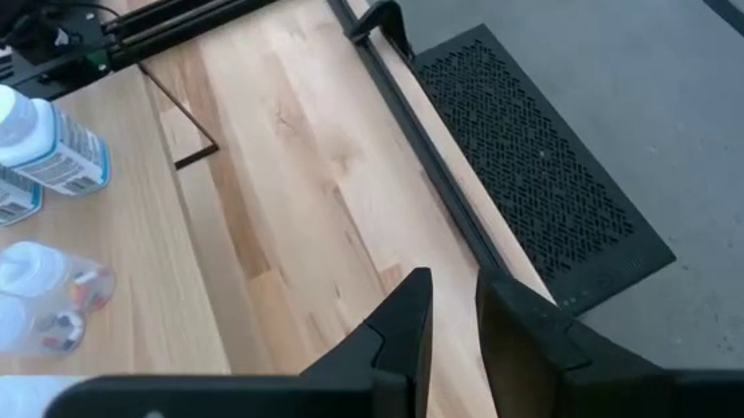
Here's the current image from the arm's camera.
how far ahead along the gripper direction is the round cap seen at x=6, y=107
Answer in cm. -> 18.4
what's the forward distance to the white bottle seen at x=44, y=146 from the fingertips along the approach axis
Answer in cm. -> 18.9
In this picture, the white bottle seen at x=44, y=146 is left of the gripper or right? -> left
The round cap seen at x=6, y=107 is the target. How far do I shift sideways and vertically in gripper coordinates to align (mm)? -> 273 left; 22 up
